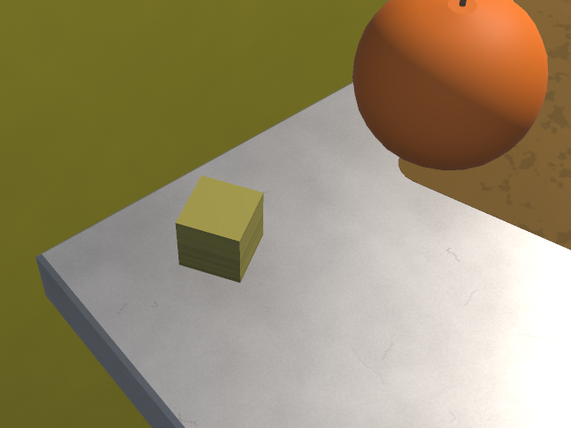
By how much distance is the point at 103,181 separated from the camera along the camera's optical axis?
0.677m

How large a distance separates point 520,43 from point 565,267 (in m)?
0.089

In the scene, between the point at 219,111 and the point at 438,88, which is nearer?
the point at 438,88

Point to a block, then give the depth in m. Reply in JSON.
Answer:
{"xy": [219, 228], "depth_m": 0.388}

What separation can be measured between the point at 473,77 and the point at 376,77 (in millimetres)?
38

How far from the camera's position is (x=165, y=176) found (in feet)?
2.350

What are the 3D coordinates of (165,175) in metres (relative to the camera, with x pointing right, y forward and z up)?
(-0.081, 0.716, 0.026)

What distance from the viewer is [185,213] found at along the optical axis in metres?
0.393

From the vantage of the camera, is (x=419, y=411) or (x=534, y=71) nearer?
(x=419, y=411)

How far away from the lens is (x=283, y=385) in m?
0.375

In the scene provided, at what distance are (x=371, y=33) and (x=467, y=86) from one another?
0.154ft

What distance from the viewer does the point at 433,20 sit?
0.398 metres

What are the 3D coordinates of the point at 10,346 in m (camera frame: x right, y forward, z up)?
(-0.188, 0.723, -0.091)

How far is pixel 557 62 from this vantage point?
49.0cm

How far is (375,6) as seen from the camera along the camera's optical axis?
75.2 centimetres

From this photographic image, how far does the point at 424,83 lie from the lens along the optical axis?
15.52 inches

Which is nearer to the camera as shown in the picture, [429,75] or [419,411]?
[419,411]

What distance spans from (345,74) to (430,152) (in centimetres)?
37.9
